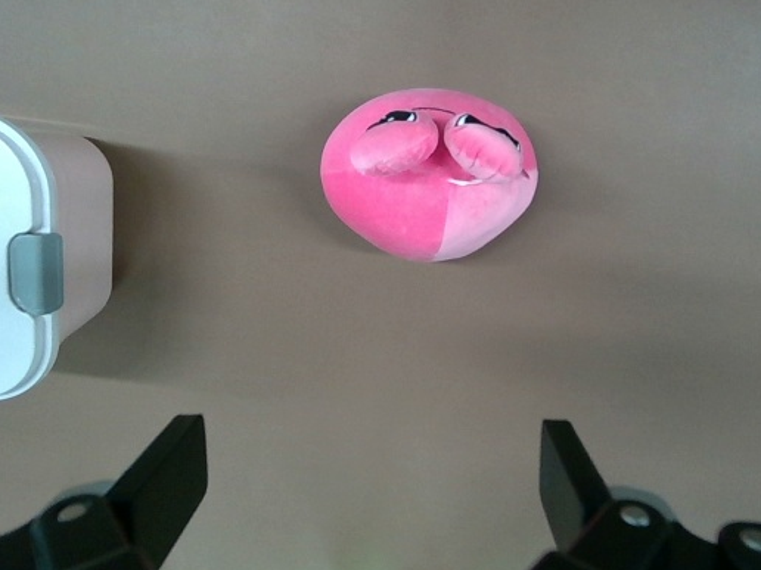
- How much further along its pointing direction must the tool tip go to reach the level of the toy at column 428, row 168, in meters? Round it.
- 0.26 m
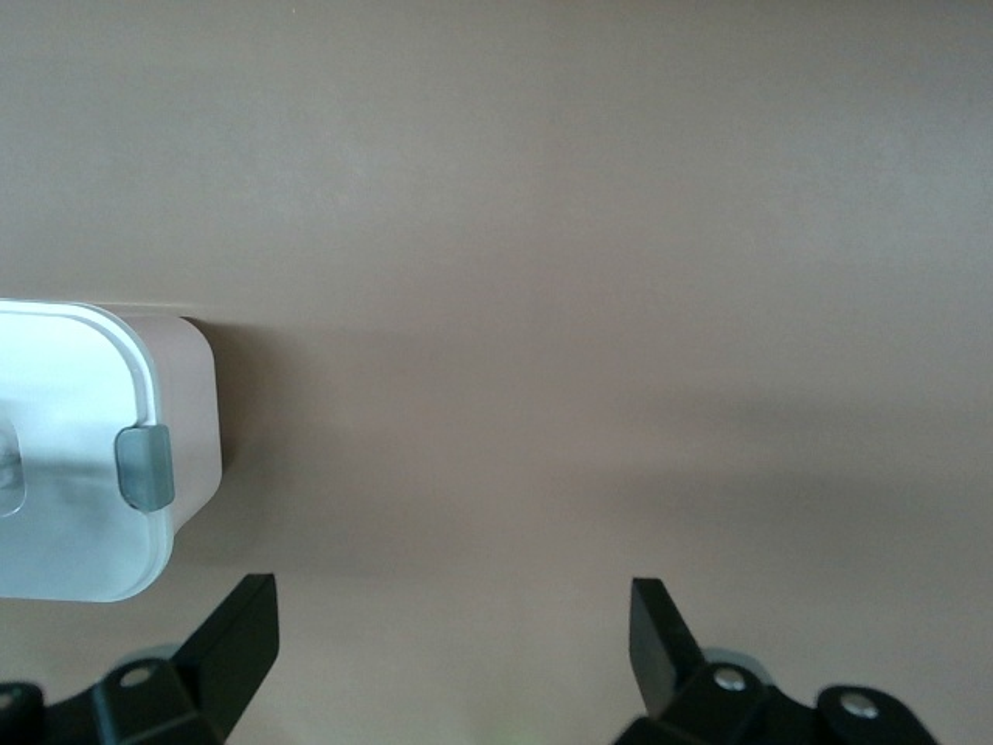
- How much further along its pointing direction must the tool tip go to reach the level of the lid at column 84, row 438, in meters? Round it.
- 0.28 m
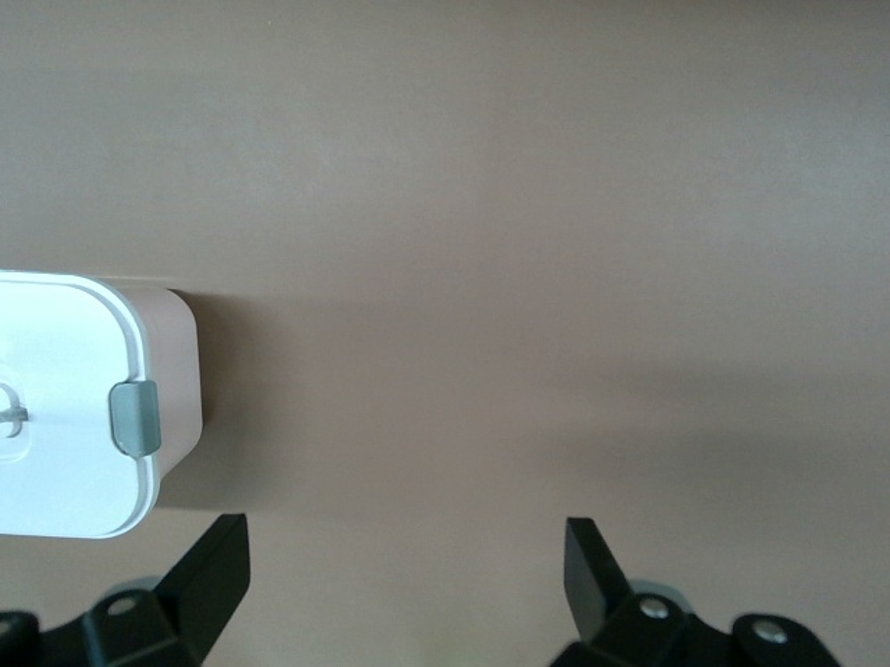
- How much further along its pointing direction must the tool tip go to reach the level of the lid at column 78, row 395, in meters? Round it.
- 0.29 m
